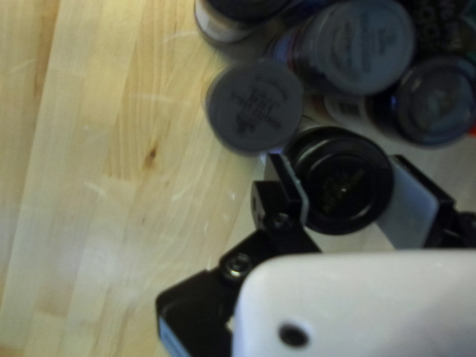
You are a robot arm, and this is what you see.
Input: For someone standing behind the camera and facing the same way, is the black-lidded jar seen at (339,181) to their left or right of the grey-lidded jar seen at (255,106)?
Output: Right
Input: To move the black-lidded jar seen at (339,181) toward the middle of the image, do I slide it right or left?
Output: Left
